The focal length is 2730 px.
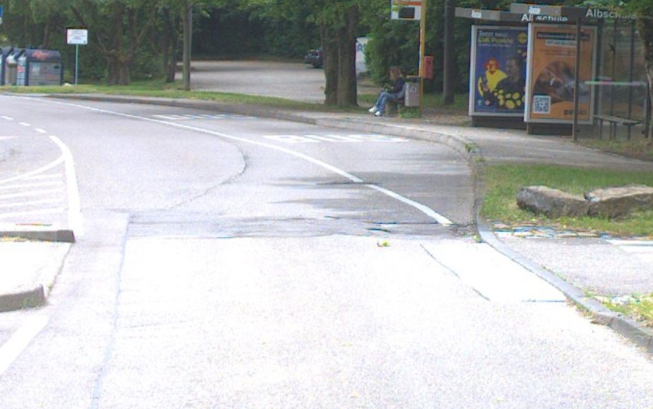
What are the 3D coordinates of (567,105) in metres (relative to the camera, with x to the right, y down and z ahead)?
(4.58, -1.85, 51.76)

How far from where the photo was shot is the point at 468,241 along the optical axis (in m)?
23.0

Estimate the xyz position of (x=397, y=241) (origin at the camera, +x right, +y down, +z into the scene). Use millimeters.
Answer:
(590, 307, 22809)

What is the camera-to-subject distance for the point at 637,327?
1542 cm

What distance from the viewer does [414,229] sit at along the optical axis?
80.4ft

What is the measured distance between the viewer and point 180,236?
2356 centimetres

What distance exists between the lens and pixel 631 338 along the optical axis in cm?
1534

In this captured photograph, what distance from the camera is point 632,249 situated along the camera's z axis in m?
21.4

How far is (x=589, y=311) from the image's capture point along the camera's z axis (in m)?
17.0

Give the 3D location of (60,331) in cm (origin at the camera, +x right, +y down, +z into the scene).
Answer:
(-151, 71, 1563)

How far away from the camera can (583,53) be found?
170 feet

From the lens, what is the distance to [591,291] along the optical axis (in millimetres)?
17814
